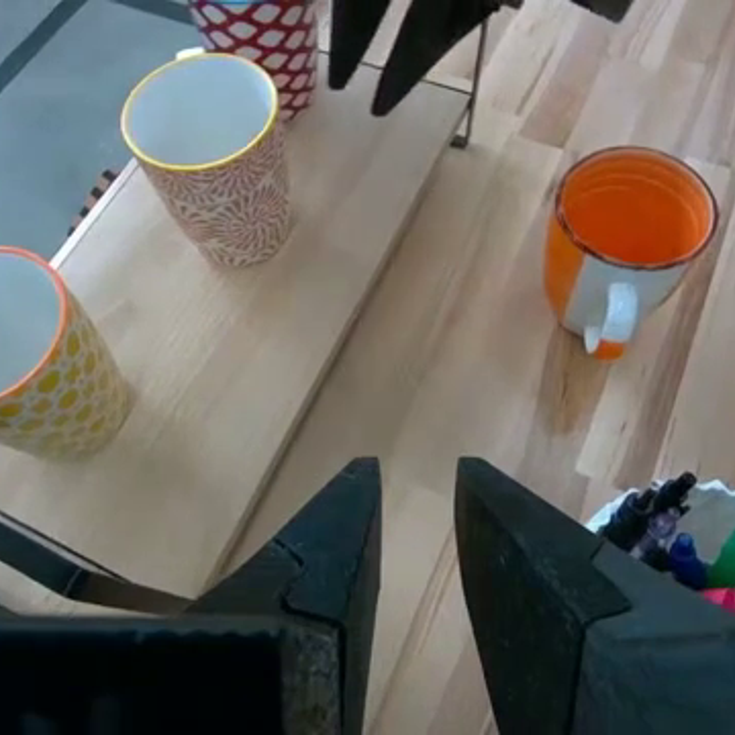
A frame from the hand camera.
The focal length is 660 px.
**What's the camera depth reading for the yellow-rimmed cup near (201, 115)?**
382 millimetres

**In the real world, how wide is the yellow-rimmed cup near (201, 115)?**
74 millimetres

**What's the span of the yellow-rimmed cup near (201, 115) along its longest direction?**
120 millimetres

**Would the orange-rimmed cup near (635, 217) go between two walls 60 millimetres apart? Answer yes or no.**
No

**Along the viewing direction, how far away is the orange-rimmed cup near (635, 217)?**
401 millimetres

